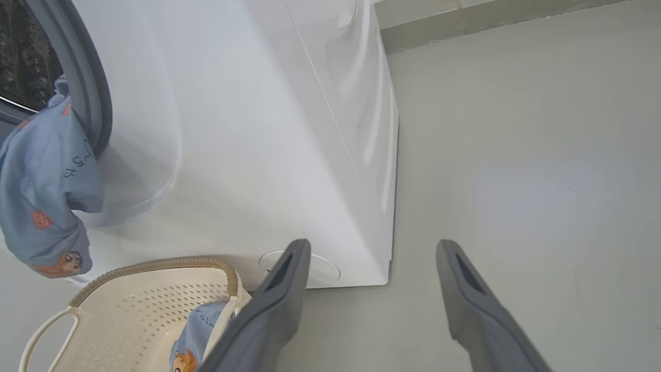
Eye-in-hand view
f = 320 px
Point [617, 361] is at a depth of 28.0 cm.
Going straight from point [203, 21] to point [184, 290] covers 39.7 cm.
Taking depth into account, point [617, 361] and point [655, 69] are 53.4 cm apart.
The direct distance between point [87, 41] and point [425, 161] works out to 48.4 cm.
The depth offset of point [87, 41] relative to point [203, 21] is 4.5 cm.
Ranking point [425, 161] and point [184, 290] by depth, the farther comes out as point [425, 161].
